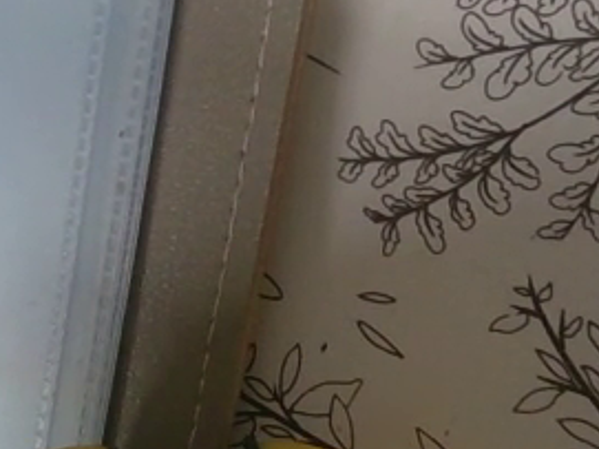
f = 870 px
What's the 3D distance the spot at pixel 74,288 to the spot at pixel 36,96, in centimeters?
about 2.2 centimeters
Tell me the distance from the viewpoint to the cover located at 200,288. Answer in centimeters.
about 9.5 centimeters
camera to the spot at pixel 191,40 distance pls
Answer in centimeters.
about 9.1 centimeters
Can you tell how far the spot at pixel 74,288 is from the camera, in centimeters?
about 9.3 centimeters
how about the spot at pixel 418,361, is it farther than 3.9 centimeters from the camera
yep
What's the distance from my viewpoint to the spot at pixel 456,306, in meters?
about 0.095 meters
